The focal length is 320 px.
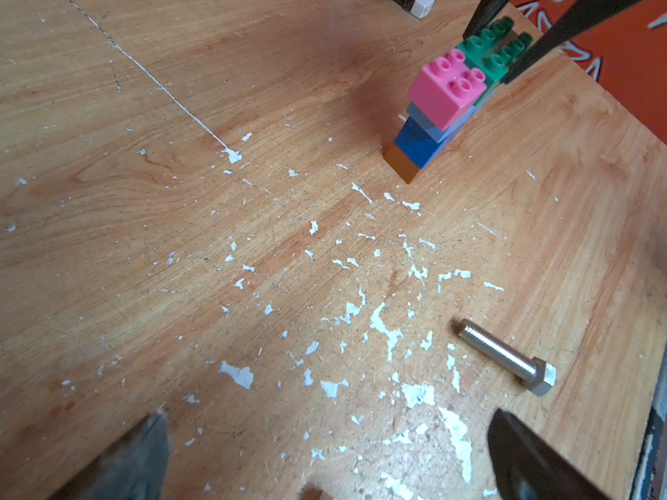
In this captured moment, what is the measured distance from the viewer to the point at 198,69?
0.25 metres

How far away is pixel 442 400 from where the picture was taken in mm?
209

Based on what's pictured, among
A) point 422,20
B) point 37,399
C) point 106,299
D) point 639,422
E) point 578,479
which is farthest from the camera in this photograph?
point 422,20

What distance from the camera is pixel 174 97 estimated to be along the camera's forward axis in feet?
0.77

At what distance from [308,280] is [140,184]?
0.12 metres

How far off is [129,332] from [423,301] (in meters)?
0.18

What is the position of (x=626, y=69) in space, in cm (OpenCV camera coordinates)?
(45.4, -26.3, 51.0)

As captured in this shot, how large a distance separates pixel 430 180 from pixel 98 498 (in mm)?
280

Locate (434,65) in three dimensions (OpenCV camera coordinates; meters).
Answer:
(0.064, -0.110, 0.206)

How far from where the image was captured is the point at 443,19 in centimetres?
41.6

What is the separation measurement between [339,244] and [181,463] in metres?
0.15

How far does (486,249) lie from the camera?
0.904 ft

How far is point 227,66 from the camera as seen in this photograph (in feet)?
0.87

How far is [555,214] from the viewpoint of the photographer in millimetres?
326

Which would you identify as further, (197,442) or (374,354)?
(374,354)

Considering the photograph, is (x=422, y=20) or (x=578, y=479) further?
(x=422, y=20)

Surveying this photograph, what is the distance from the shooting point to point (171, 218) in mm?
198

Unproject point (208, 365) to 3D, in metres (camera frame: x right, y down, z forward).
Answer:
(-0.067, 0.058, 0.173)

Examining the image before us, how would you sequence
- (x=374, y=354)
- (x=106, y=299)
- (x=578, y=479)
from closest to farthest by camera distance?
1. (x=578, y=479)
2. (x=106, y=299)
3. (x=374, y=354)

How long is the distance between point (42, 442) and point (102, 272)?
76 millimetres

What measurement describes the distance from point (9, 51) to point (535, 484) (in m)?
0.34

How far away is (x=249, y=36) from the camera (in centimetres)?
28.8
